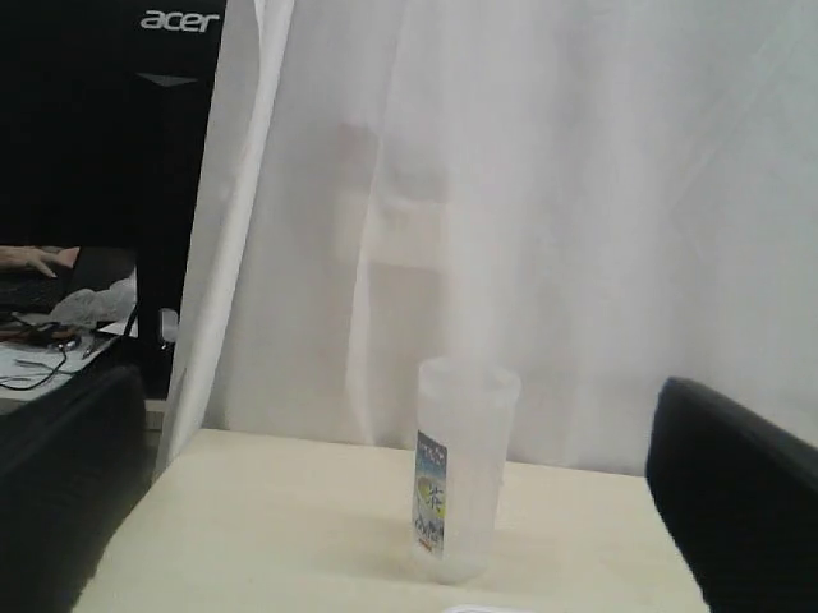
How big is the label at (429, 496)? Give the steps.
Actual span ≈ 9.5 cm
Opposite edges: (428, 550), (431, 438)
Span in pixels = √((431 - 428)² + (550 - 438)²) = 112 px
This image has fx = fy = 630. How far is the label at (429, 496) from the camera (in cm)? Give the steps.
Depth = focal length · actual span / span in pixels = 630 · 9.5 / 112 = 53.4 cm
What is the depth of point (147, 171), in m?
0.824
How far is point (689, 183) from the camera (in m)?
0.640
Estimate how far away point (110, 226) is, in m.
1.015
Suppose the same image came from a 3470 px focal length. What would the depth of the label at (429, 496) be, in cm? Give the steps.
Depth = focal length · actual span / span in pixels = 3470 · 9.5 / 112 = 294.3 cm
